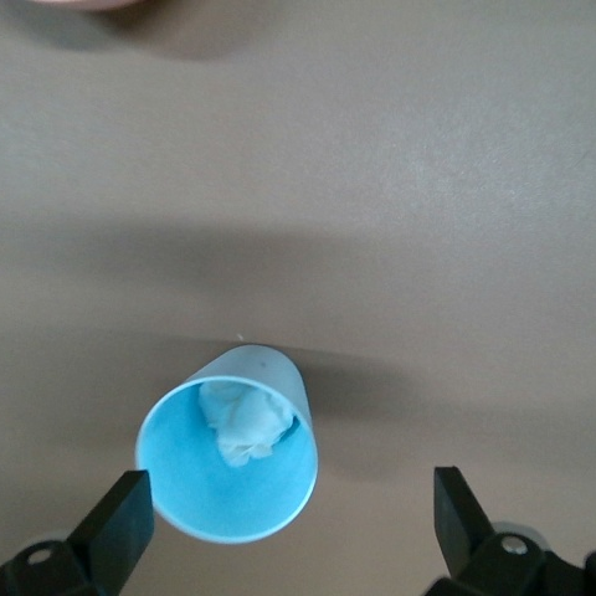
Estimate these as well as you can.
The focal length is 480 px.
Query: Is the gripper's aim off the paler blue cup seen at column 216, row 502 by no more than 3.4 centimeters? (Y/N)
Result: N.
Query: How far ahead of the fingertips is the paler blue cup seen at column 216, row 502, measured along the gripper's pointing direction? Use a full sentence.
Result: The fingertips would draw level with the paler blue cup seen at column 216, row 502 after a forward move of 0.061 meters.
